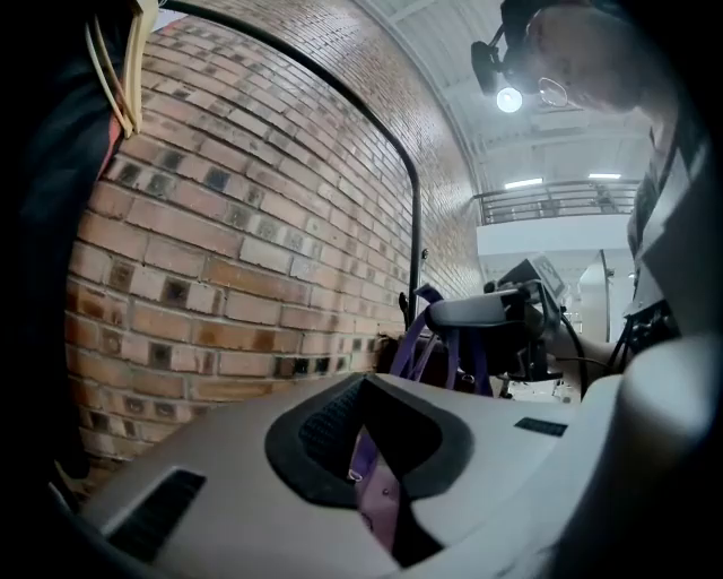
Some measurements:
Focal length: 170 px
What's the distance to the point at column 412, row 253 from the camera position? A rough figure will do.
approx. 38 centimeters
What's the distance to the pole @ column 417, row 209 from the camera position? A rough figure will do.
approx. 40 centimeters
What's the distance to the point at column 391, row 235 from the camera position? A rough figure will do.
approx. 71 centimeters
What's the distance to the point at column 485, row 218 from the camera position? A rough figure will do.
approx. 326 centimeters
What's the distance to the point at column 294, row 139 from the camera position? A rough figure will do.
approx. 37 centimeters
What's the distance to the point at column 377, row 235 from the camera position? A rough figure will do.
approx. 64 centimeters
